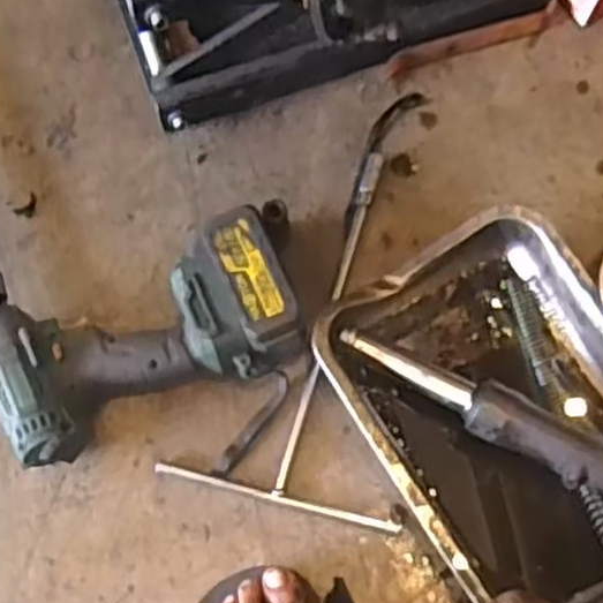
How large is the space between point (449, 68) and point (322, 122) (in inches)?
4.98

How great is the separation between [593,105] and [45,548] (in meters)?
0.612

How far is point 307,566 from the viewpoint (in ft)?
2.165

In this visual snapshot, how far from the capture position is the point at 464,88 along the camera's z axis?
0.821m

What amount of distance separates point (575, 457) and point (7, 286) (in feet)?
1.562

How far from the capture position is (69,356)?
2.184ft

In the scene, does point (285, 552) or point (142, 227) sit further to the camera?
point (142, 227)

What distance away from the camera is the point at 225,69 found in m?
0.782

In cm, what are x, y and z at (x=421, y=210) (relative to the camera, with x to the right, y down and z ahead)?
(10.3, -7.6, 77.6)

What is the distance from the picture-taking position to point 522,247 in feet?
2.377

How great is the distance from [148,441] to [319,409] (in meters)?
0.144

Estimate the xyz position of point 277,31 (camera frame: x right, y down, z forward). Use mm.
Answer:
(-22, -227, 788)

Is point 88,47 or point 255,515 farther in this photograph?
point 88,47

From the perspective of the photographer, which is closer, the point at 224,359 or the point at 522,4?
the point at 224,359

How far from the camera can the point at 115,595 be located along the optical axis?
653 millimetres

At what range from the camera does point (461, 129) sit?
0.805m

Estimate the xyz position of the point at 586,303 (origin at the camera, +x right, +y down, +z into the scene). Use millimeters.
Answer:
(221, 4, 692)

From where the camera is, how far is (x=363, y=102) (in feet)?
2.655

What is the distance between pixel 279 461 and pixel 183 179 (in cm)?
26.7

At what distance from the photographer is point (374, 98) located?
0.811m

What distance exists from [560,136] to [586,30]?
4.38 inches
